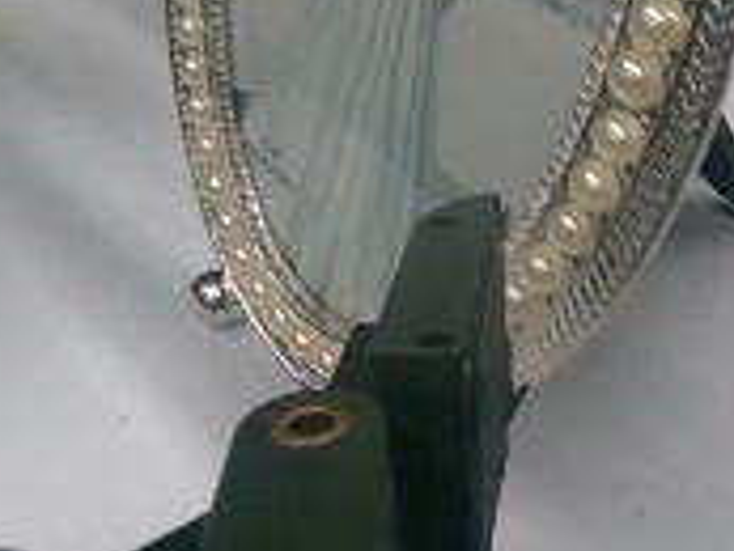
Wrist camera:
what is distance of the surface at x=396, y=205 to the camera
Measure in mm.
About 164 mm

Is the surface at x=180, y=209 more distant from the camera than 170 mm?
Yes

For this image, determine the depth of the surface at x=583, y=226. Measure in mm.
About 108 mm

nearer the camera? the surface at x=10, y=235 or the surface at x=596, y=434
The surface at x=596, y=434

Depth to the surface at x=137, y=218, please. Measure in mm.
About 239 mm

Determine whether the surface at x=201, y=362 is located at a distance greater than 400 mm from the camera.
No

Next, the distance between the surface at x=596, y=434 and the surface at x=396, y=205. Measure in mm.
About 64 mm

